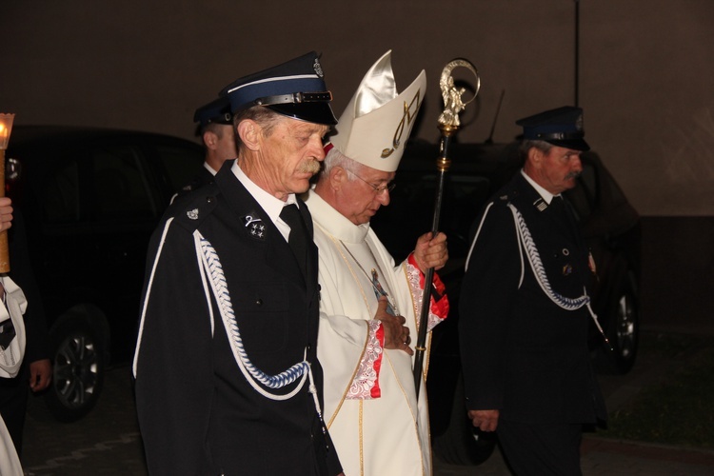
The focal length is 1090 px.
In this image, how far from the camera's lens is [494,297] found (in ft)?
14.9

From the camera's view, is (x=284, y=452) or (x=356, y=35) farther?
(x=356, y=35)

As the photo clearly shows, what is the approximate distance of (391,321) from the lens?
3508mm

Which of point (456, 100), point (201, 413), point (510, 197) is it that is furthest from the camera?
point (510, 197)

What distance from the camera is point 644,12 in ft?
38.1

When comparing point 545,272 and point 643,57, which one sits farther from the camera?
point 643,57

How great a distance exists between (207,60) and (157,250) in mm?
11573

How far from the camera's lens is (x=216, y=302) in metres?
2.67

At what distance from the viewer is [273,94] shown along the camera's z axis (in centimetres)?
281

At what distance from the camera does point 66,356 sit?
7.30 m

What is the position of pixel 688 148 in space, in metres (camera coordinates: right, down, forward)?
(3.52, -0.95, 11.59)

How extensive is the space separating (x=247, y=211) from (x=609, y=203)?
21.8ft

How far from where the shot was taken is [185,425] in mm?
2547

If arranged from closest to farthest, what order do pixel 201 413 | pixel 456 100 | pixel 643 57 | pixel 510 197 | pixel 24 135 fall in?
pixel 201 413 → pixel 456 100 → pixel 510 197 → pixel 24 135 → pixel 643 57

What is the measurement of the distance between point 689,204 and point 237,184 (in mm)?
9613

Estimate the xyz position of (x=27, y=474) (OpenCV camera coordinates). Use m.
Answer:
(-1.88, 1.35, 6.21)

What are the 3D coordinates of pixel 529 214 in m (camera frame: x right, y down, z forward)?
(0.74, -0.10, 4.68)

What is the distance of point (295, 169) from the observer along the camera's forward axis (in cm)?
283

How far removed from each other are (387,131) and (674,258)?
342 inches

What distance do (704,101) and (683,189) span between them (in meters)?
0.96

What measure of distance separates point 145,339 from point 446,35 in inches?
407

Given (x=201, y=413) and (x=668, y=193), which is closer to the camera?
(x=201, y=413)

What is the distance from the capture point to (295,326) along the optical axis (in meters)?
2.80
